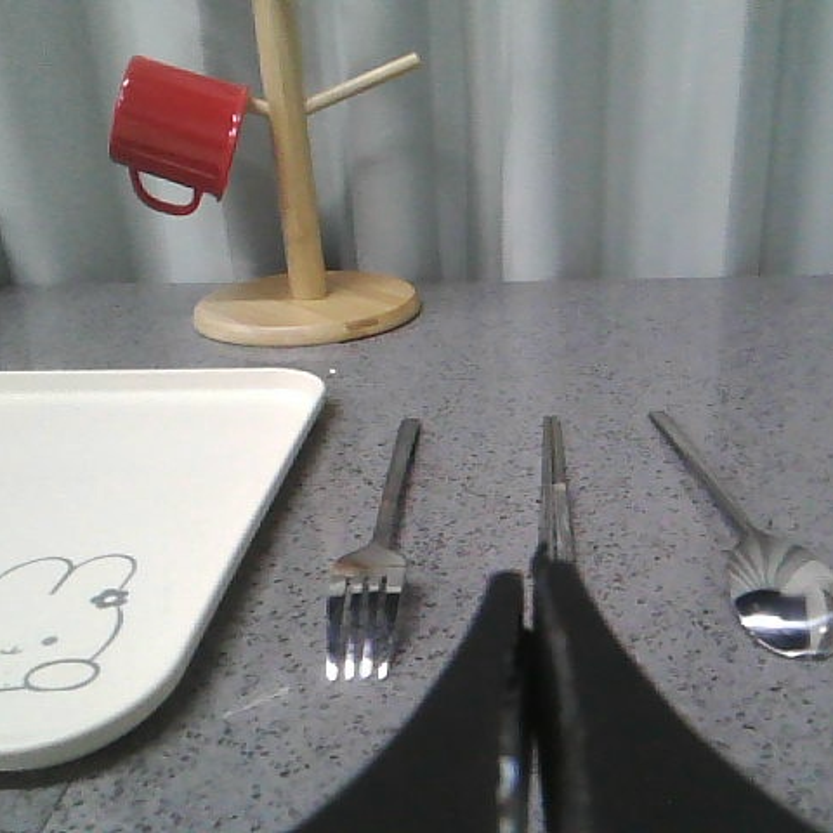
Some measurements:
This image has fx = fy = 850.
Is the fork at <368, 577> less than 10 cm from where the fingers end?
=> no
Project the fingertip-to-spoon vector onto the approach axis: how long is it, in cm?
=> 13.1
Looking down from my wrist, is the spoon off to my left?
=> no
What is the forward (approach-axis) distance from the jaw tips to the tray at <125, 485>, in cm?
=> 22.5
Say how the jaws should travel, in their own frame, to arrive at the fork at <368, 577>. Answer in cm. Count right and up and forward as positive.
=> (-5.2, -7.8, 13.6)
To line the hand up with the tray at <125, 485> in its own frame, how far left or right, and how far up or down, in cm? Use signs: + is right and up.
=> (-16.9, -9.0)
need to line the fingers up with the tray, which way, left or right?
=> left
